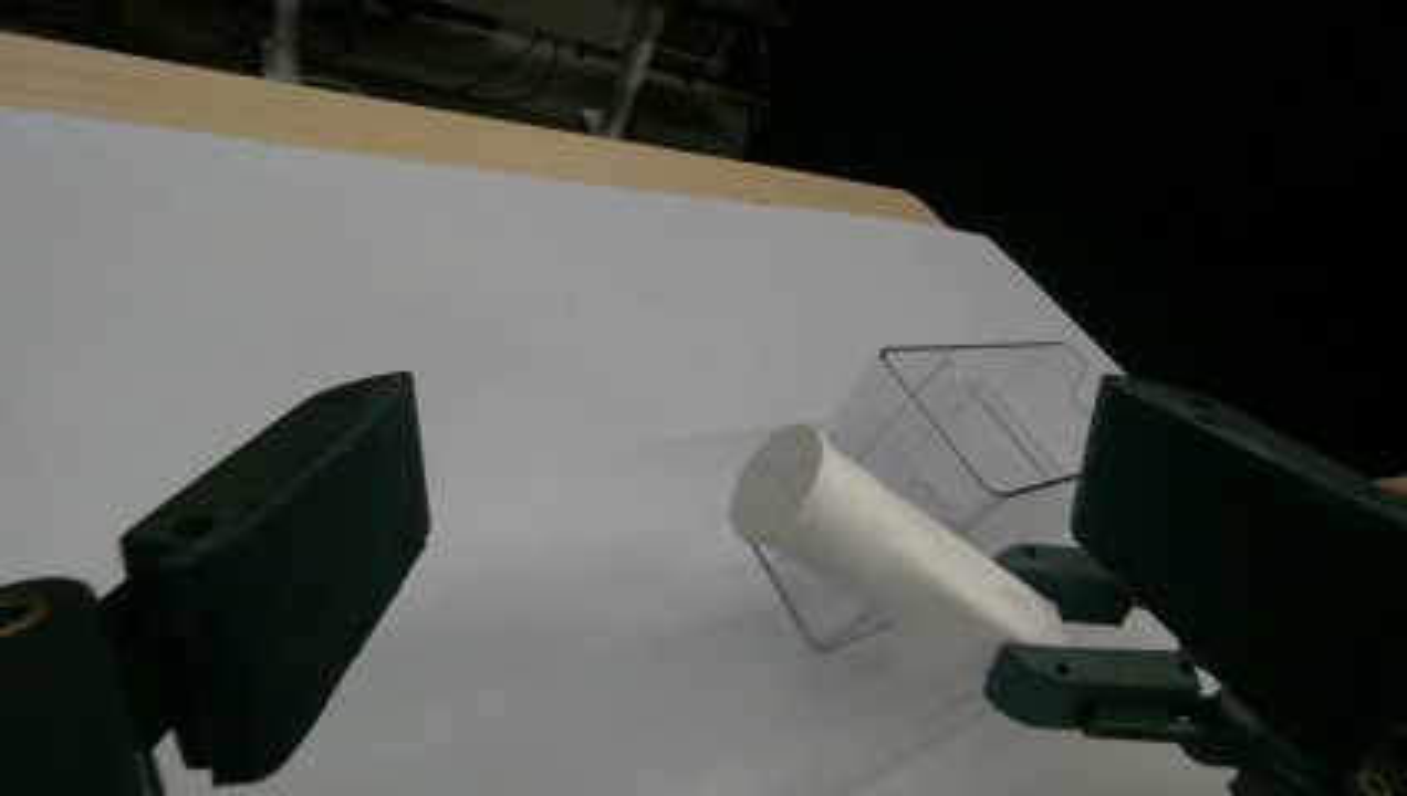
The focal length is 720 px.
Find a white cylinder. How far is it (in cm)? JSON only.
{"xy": [817, 509], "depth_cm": 13.6}
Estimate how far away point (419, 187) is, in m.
0.362
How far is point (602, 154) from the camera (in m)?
0.505
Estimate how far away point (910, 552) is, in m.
0.149
